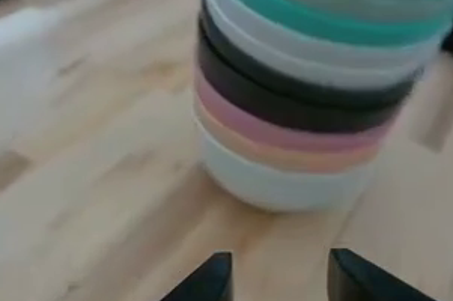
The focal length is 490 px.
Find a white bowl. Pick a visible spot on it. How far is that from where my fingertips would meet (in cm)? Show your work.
Where the fingertips would meet: at (278, 272), depth ≈ 11.0 cm
White bowl: at (321, 62), depth ≈ 25.3 cm
Forward = object depth - fingertip depth = 25.3 - 11.0 = 14.3 cm
Right of the fingertips ≈ 3.5 cm
Down from the fingertips ≈ -8.4 cm
Straight-line distance = √(forward² + right² + down²) = √(14.3² + 3.5² + (-8.4)²) = 16.9 cm
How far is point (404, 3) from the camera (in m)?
0.225
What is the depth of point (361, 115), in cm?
28.5
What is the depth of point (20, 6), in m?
0.533
